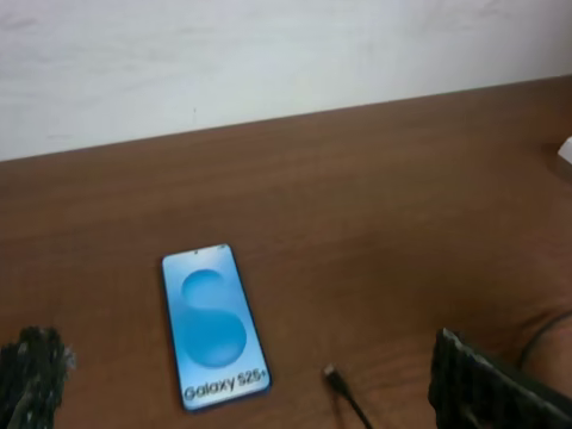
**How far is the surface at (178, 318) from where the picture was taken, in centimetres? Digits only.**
35.0

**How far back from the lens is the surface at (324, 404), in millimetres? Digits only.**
319

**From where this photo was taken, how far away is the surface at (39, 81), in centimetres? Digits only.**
44.1

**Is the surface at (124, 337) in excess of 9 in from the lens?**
Yes

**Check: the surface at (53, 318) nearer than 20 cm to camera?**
No

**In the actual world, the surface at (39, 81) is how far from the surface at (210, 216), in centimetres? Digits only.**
26.3

